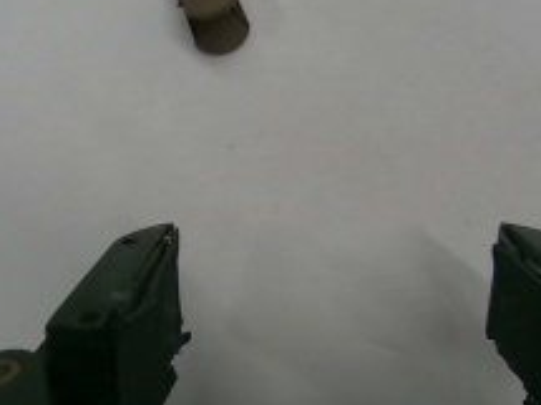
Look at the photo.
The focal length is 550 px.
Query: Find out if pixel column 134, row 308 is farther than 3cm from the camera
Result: yes
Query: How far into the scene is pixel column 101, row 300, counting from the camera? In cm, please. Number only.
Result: 7.2
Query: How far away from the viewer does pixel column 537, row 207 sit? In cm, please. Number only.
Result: 12.2
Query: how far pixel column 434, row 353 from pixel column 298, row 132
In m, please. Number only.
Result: 0.059
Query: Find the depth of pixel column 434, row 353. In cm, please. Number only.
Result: 11.8
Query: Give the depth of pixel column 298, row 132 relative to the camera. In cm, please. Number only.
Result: 13.0
